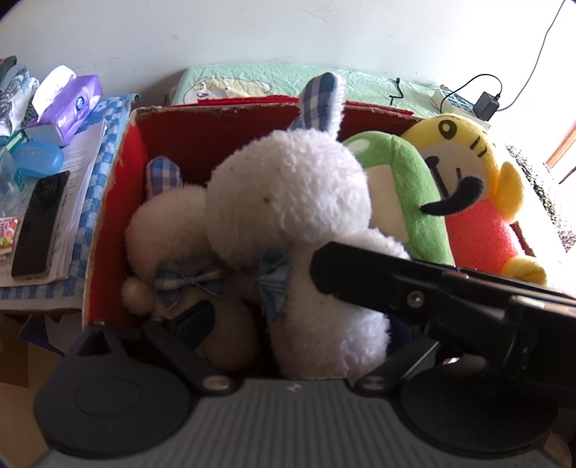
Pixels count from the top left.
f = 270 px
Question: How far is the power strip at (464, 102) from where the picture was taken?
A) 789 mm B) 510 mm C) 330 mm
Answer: B

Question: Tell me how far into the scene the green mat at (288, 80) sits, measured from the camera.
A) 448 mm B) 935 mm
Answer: A

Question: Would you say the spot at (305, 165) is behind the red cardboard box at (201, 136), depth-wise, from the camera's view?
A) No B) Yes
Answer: A

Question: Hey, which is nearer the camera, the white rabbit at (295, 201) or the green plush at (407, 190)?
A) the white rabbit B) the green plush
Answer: A

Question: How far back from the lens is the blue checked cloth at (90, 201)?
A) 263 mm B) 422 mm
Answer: A

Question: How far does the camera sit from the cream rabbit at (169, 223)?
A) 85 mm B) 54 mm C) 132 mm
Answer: C

